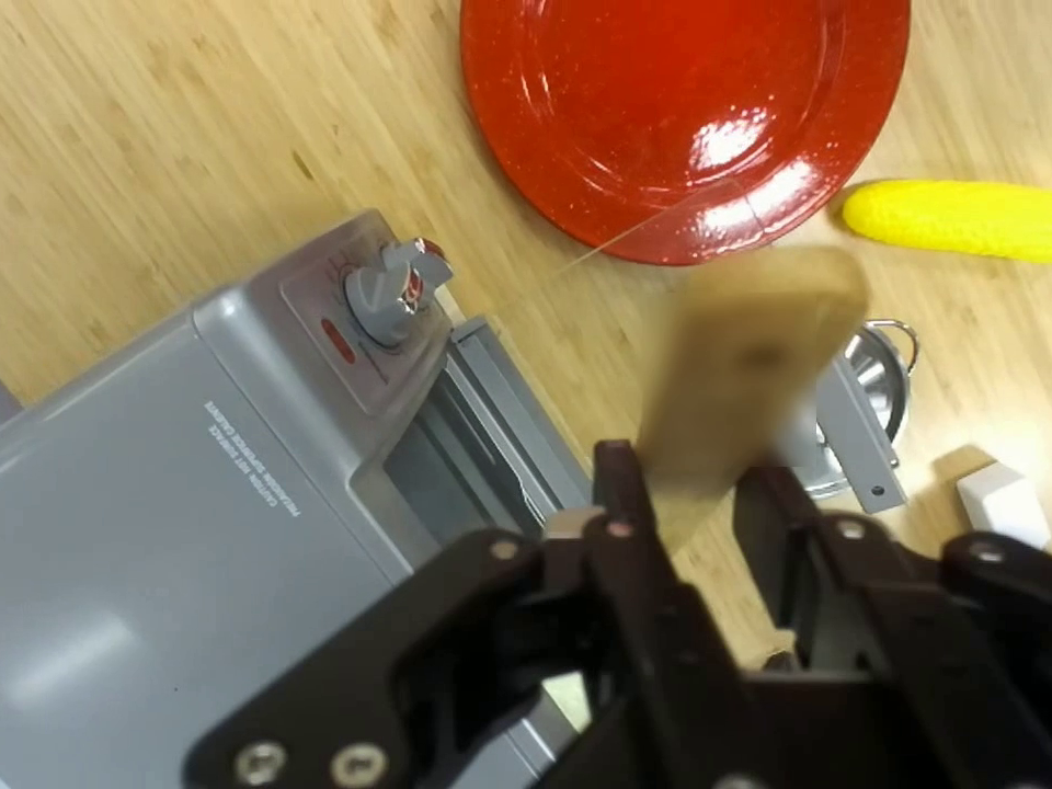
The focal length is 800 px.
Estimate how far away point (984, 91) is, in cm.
50.0
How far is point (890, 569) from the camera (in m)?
0.116
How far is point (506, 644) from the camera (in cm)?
11.8
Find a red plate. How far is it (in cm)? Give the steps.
Pixel: (653, 100)
Edges: (482, 132), (878, 132)
Apparent span = 878 − 482 = 396 px
Actual span ≈ 23.6 cm
Distance = focal length × actual span ÷ apparent span = 800 × 23.6 ÷ 396 = 47.7 cm
